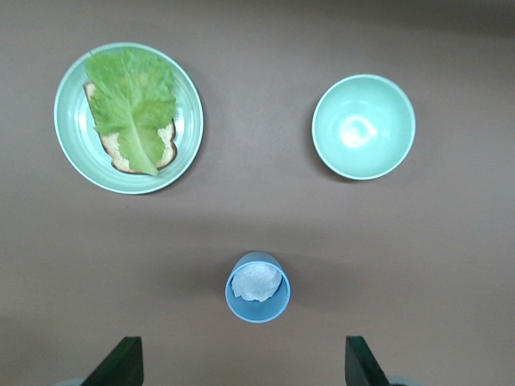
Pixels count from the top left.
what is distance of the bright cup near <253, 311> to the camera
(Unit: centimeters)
45.6 cm
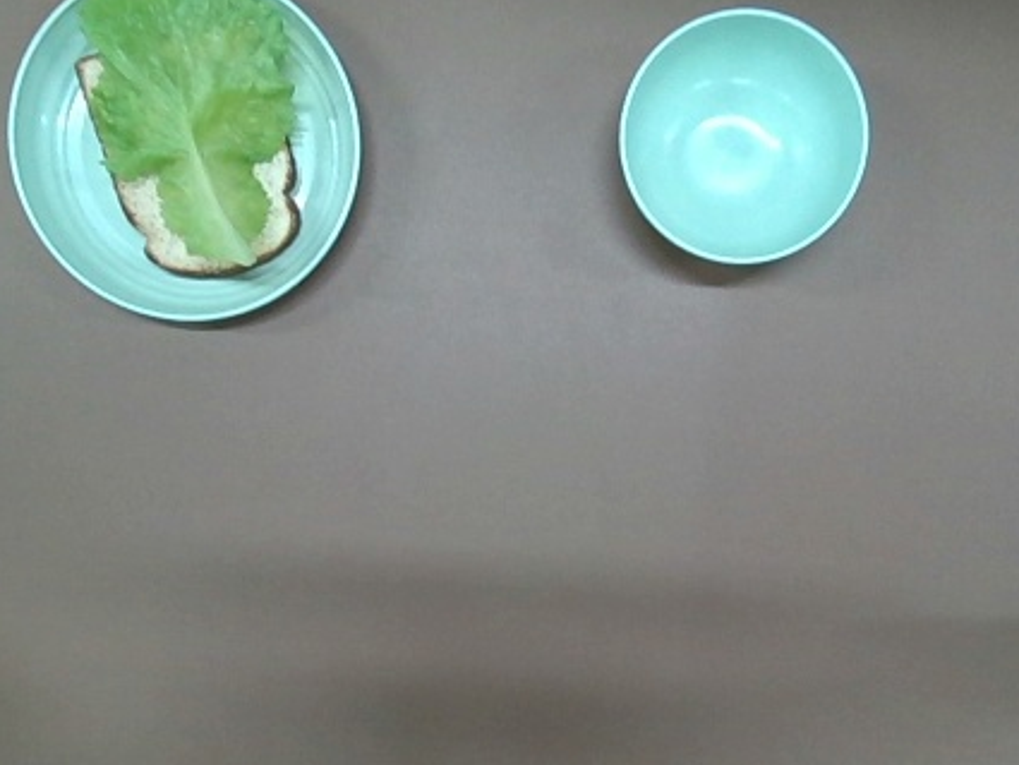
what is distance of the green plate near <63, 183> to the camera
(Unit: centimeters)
53.6 cm
